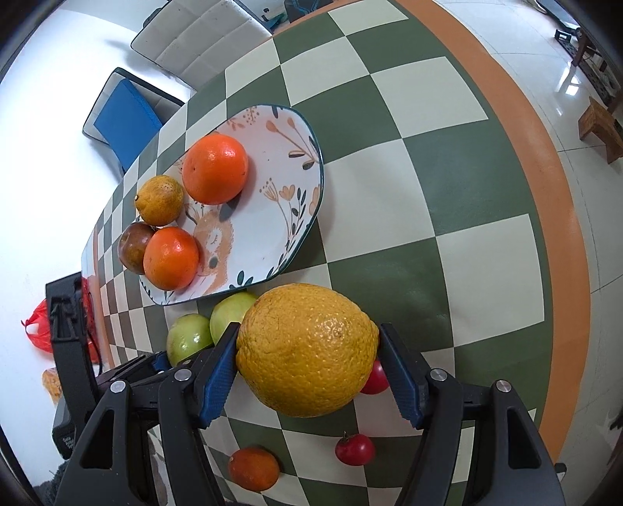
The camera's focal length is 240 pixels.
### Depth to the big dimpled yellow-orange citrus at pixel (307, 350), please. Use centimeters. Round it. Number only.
8

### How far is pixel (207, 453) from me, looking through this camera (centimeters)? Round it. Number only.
26

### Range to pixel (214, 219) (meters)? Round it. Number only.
0.22

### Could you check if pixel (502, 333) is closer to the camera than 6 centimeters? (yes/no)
No.

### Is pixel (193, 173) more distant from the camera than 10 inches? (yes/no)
No.

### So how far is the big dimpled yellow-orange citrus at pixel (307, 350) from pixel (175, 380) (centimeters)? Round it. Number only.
5

